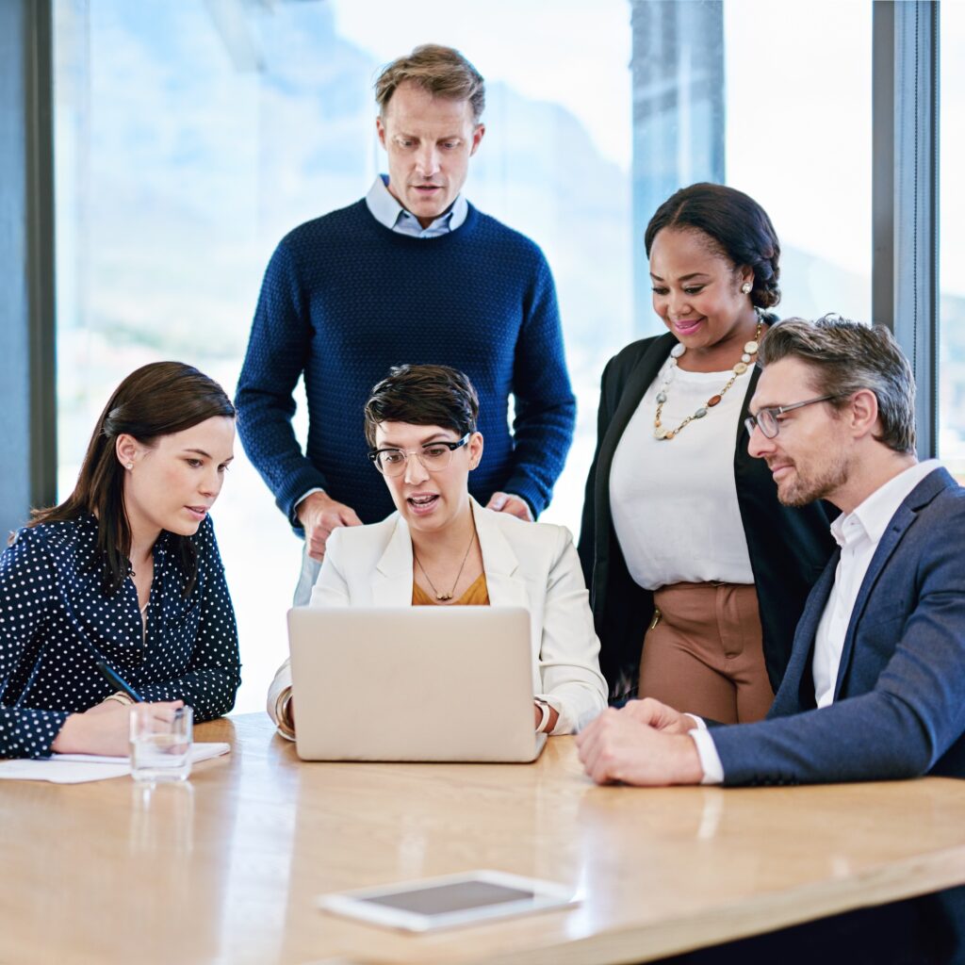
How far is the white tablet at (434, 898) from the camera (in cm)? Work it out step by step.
Edges: (320, 907), (578, 894)
Real size ≈ 25.8 cm
Size in pixels = √((578 - 320)² + (907 - 894)²) = 258 px
Focal length ≈ 2270 px
Distance from the camera = focal length · real size / size in pixels = 2270 · 25.8 / 258 = 227.0 cm
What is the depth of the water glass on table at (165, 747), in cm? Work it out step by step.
Edges: (160, 704), (160, 781)
Real size ≈ 9.6 cm
Size in pixels = 781 - 704 = 77 px
Distance from the camera = focal length · real size / size in pixels = 2270 · 9.6 / 77 = 283.0 cm
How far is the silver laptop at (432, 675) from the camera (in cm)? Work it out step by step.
Edges: (286, 685), (533, 685)
Real size ≈ 31.4 cm
Size in pixels = 533 - 286 = 247 px
Distance from the camera = focal length · real size / size in pixels = 2270 · 31.4 / 247 = 288.6 cm
